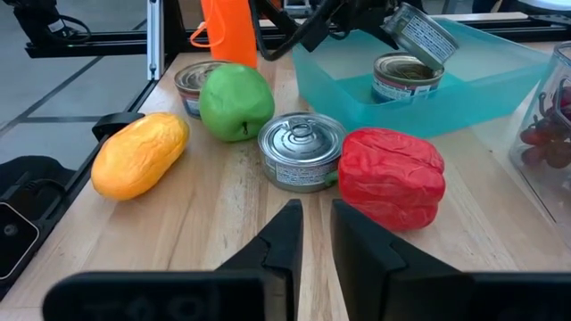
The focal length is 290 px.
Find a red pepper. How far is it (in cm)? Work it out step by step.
Pixel: (392, 174)
Opposite edges: (338, 165), (443, 195)
Span in the image = √((443 - 338)² + (195 - 165)²) = 109 px
Physical span ≈ 7.4 cm
Distance from the camera = focal length × physical span / span in the image = 290 × 7.4 / 109 = 19.7 cm
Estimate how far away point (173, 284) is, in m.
0.03
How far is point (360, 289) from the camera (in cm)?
7.2
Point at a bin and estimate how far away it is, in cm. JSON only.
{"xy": [483, 89], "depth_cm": 30.4}
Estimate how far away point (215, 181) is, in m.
0.28
